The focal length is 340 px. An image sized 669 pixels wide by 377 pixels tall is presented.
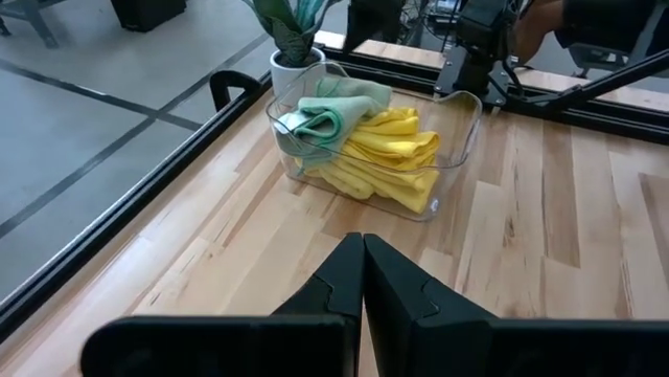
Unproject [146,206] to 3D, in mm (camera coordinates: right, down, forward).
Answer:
(-263, 20, 465)

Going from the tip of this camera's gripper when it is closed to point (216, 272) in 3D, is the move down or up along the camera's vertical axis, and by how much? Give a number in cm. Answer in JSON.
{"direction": "down", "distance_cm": 7.5}

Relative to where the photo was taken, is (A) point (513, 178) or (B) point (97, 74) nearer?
(A) point (513, 178)

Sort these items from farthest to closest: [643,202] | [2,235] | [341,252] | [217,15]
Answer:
1. [217,15]
2. [2,235]
3. [643,202]
4. [341,252]

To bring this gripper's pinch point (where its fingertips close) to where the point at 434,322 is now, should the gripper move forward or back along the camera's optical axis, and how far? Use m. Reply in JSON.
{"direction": "back", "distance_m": 0.054}

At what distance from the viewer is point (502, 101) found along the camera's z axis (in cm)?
60.4

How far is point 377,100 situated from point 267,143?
0.204 metres

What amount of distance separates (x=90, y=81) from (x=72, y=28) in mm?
1039

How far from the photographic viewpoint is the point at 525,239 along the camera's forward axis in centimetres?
42.7

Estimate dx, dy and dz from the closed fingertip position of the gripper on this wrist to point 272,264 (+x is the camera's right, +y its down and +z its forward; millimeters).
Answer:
(-87, 67, 294)

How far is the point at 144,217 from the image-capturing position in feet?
1.488

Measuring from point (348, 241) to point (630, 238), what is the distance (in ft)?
1.631

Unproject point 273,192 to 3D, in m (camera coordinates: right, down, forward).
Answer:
(-0.091, 0.000, 0.484)

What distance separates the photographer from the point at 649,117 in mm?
573

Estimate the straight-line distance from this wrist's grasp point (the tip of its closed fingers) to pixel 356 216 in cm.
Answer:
34.4

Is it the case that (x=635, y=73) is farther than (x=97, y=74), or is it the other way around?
(x=97, y=74)

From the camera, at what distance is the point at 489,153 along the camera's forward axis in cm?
54.2

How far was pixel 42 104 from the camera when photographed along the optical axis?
2178 millimetres

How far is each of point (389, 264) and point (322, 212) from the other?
1.243ft

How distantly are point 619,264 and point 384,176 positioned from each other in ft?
0.982

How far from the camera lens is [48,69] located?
8.146 feet

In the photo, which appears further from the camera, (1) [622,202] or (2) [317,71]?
(2) [317,71]

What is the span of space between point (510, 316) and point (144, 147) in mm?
2006

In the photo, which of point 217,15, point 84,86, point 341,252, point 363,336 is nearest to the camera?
point 341,252

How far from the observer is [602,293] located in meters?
0.374

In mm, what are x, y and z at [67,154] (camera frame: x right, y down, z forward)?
(-1475, -206, 1831)

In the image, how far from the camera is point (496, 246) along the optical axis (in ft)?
1.376
